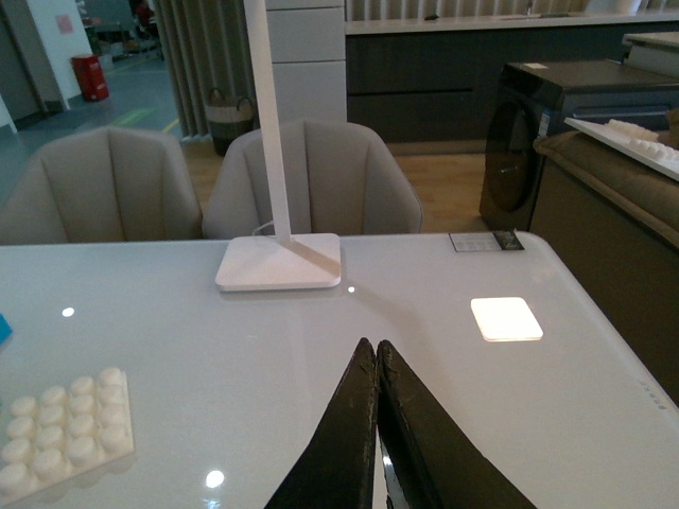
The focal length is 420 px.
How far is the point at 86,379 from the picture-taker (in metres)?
0.534

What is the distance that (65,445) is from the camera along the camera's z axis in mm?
470

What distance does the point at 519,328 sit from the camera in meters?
0.655

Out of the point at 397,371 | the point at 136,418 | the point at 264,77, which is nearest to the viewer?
the point at 397,371

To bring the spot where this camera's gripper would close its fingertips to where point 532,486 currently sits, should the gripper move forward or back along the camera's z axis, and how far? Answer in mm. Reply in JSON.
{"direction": "forward", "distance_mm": 343}

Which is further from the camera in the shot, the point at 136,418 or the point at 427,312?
the point at 427,312

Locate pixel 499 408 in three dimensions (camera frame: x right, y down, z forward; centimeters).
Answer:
(20.1, 18.8, 52.9)

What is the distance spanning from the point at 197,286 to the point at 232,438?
34.3 centimetres

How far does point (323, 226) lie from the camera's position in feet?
3.541

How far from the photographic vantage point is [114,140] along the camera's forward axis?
1011 millimetres

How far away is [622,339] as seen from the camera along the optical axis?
2.067 feet

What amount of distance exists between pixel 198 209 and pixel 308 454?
3.239 ft

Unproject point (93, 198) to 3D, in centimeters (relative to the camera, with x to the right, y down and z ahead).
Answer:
(-60.3, -14.9, 102.9)

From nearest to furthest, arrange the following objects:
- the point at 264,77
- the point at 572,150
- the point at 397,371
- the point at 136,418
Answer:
1. the point at 397,371
2. the point at 136,418
3. the point at 264,77
4. the point at 572,150

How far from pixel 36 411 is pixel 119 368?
10.5cm

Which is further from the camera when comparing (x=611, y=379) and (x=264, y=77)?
(x=264, y=77)

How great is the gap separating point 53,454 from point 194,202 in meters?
0.636

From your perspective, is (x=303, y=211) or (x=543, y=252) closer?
(x=543, y=252)

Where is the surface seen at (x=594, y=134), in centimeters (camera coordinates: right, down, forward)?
(91.4, -45.1, 150.2)

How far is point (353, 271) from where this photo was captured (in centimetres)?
79.9

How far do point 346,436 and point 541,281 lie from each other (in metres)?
0.779

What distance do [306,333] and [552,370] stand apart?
0.357 metres

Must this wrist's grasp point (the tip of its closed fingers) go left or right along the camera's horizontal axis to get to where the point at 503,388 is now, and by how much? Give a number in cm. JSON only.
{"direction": "right", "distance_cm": 20.8}

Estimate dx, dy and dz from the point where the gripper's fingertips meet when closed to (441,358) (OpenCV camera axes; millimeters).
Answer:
(138, 120, 503)

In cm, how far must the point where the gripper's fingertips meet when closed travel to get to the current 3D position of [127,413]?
51.6

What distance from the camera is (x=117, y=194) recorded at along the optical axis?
103.9cm

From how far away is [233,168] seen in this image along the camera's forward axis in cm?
97.6
